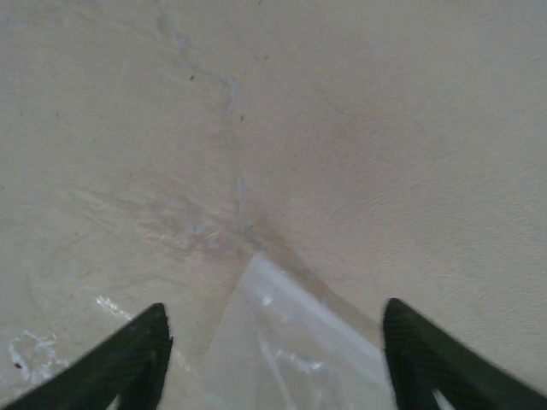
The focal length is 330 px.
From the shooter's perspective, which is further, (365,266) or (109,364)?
(365,266)

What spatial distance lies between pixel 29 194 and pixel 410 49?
0.630 feet

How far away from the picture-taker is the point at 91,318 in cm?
14.3

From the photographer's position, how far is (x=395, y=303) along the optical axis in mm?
91

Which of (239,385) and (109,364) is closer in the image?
(109,364)

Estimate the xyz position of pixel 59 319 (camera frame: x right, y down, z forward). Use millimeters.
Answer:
(-91, 50, 142)

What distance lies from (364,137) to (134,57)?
4.54 inches

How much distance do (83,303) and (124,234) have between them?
0.112ft

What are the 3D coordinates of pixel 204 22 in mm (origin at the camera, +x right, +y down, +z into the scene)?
(-32, -87, 160)

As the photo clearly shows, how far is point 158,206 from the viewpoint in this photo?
149 mm

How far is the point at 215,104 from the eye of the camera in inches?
6.13

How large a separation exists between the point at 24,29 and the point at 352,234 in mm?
181

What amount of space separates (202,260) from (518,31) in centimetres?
19.4

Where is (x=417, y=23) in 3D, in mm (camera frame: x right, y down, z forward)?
(74, -90, 165)

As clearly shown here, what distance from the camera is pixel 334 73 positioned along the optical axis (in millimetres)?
160

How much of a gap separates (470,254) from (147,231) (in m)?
0.148

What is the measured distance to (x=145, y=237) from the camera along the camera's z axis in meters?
0.147

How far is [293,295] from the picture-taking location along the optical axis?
147 mm

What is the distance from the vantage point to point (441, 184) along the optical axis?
156 millimetres

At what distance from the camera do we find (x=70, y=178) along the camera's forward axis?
0.149 meters
